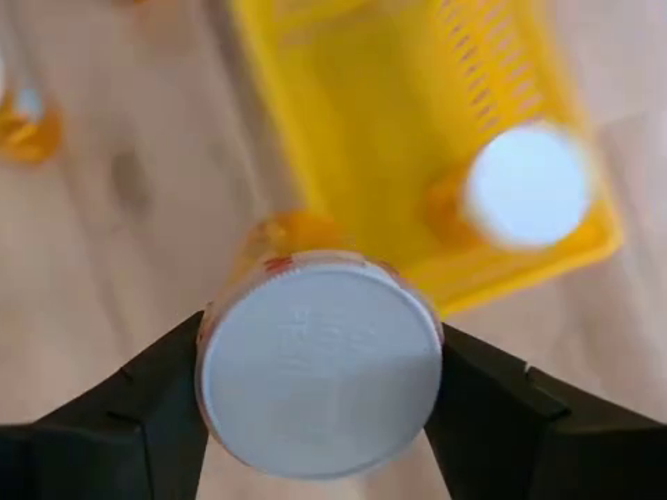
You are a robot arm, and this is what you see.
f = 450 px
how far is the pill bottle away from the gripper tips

roughly 2.8 cm

